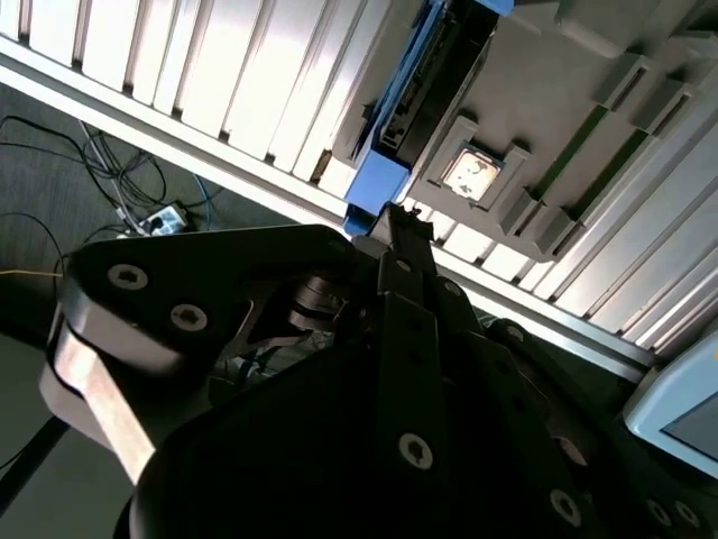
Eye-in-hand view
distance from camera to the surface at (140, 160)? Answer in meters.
1.232 m
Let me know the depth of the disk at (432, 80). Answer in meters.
0.178 m
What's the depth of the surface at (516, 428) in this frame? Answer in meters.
0.077 m
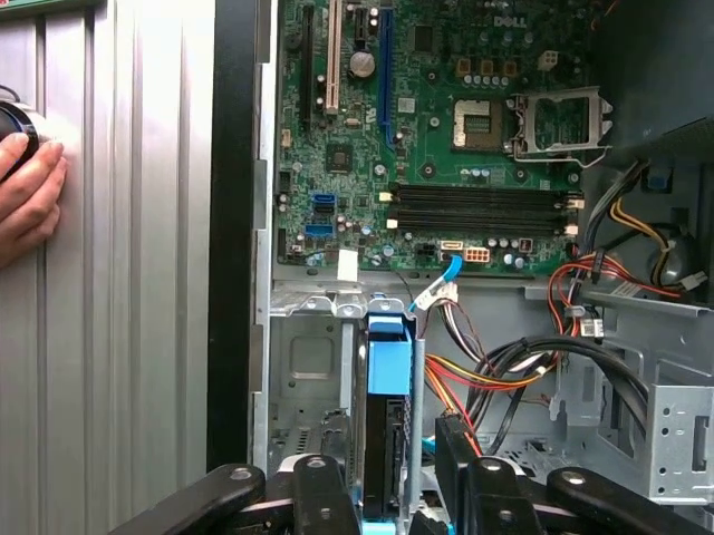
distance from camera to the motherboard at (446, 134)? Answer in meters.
0.353 m
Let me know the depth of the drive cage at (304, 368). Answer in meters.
0.374 m
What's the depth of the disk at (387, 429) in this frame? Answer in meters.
0.224 m
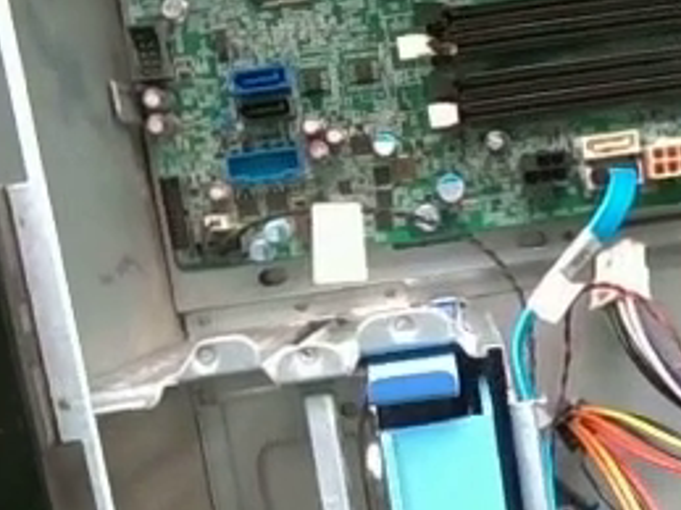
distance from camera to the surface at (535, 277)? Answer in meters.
0.338 m
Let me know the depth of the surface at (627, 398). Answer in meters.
0.339 m
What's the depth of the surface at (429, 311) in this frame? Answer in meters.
0.189 m
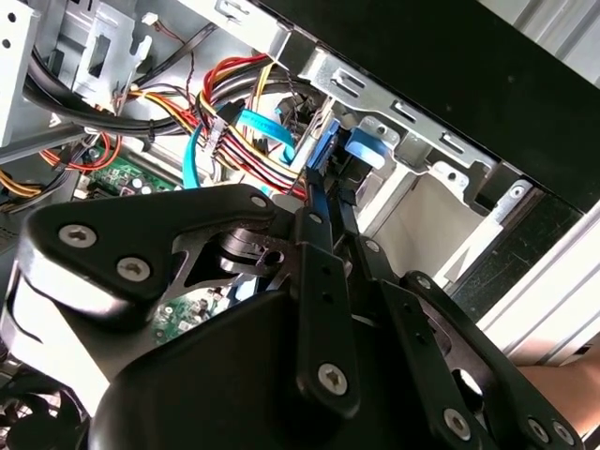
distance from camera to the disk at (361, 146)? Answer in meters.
0.147 m
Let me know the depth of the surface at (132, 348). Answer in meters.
0.067 m
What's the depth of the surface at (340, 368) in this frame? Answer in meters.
0.068 m
